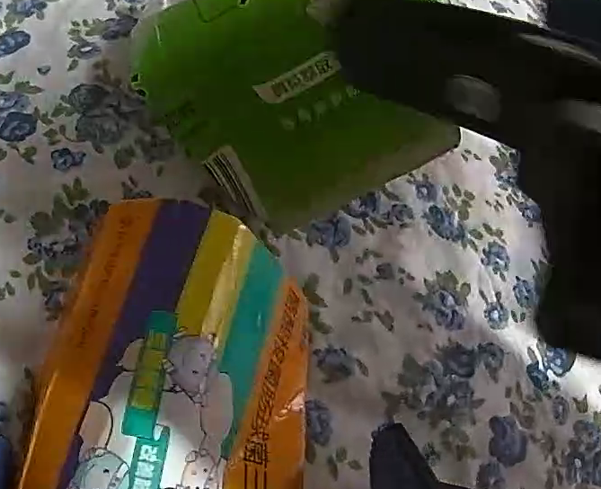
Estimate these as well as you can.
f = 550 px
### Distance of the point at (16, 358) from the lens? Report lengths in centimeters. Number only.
12.0

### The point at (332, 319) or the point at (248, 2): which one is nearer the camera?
point at (248, 2)

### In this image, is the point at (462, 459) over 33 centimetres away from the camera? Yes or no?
No

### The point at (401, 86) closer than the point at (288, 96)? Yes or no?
Yes

